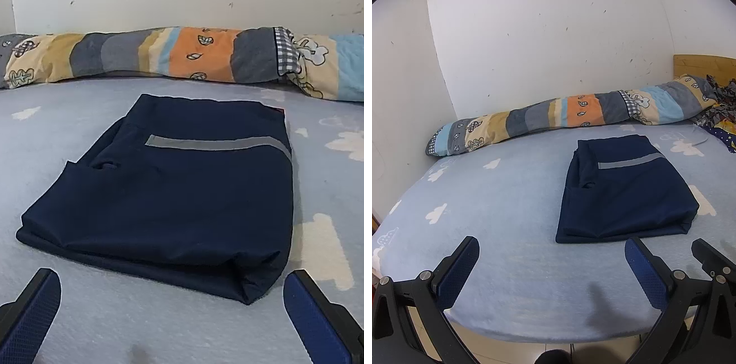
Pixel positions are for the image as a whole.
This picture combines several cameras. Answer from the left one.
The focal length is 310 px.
Of point <287, 181> and the long patchwork bolster at <203, 57>, the more distant from the viewpoint is the long patchwork bolster at <203, 57>.
The estimated depth of point <61, 361> from the camera is nineteen centimetres.
A straight line from point <287, 181> to the long patchwork bolster at <203, 57> would be fifty-one centimetres long.
The additional distance from the camera to point <283, 85>, beyond point <106, 146>, is thirty-five centimetres.
Comparing point <31, 15> with point <330, 12>, the nearer to the camera is point <330, 12>.
In camera coordinates, point <286, 232> has a depth of twenty-five centimetres.
The 3D distance between point <330, 12> and point <106, 146> comes to one hundred twelve centimetres.
